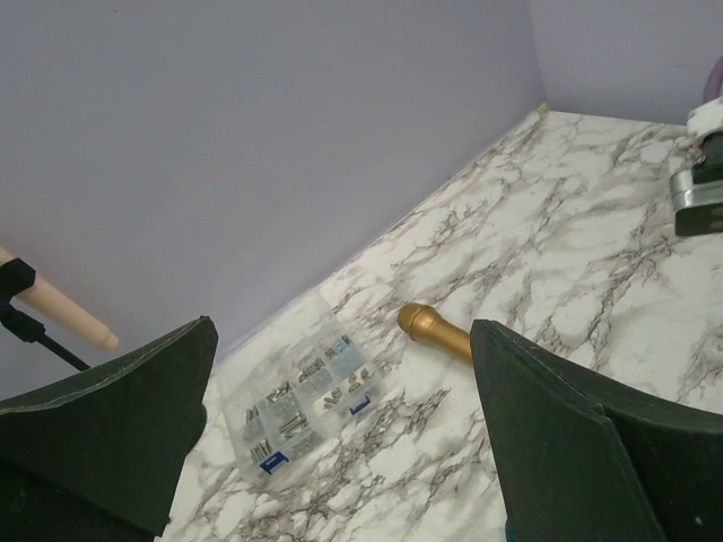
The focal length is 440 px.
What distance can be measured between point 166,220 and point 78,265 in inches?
4.90

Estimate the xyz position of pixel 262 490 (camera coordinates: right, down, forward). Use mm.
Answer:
(-122, 256, 525)

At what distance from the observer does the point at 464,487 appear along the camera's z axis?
433 mm

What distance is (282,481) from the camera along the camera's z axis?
1.716 feet

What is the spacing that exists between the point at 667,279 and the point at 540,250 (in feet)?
0.515

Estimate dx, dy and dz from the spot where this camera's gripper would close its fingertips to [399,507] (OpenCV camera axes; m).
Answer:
(0.042, 0.216, 0.297)

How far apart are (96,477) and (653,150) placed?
0.788m

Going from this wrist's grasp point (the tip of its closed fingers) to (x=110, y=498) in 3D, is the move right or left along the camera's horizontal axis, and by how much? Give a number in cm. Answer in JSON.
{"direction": "left", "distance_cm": 4.4}

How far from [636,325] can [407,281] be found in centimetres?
31.2

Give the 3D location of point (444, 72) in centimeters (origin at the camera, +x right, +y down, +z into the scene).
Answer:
(13.7, -34.8, 75.2)

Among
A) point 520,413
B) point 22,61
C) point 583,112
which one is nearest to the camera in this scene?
point 520,413

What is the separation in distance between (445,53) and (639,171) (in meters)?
0.360

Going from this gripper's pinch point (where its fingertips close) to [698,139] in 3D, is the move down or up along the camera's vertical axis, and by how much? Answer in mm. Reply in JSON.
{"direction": "up", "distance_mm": 89}

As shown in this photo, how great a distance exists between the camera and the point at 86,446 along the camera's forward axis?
79 mm

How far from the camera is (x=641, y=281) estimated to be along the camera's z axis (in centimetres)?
51.2

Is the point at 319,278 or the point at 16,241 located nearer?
the point at 16,241

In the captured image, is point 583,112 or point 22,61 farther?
point 583,112

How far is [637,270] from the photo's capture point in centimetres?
52.5

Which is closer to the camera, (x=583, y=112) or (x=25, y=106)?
(x=25, y=106)

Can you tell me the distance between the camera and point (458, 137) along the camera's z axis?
82.0 centimetres

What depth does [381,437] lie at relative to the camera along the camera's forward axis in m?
0.511

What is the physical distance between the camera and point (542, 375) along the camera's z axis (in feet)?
0.310

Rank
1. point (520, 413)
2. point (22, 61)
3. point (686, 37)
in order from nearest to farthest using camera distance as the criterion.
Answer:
point (520, 413) < point (22, 61) < point (686, 37)

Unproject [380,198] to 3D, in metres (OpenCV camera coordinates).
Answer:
(0.027, -0.138, 0.780)

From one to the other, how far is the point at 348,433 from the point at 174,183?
0.400 meters

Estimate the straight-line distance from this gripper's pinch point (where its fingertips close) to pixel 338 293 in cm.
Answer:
58.5

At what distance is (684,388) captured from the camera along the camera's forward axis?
413mm
